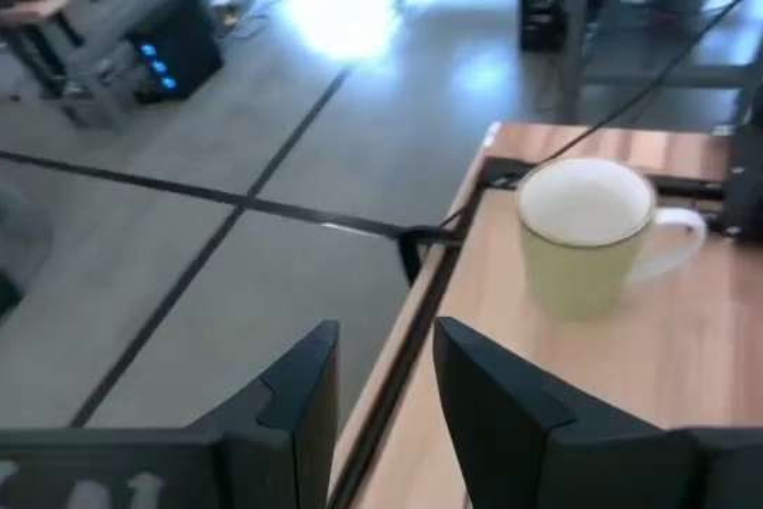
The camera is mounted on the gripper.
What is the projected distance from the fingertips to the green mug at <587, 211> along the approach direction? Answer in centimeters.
23 centimeters
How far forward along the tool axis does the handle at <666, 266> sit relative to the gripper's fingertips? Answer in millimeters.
281 millimeters
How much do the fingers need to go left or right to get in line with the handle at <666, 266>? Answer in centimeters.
28 centimeters to the right
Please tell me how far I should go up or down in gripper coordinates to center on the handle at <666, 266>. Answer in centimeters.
9 centimeters down
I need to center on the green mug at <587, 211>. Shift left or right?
right
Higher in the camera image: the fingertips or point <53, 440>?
the fingertips
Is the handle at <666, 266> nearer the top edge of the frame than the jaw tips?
yes
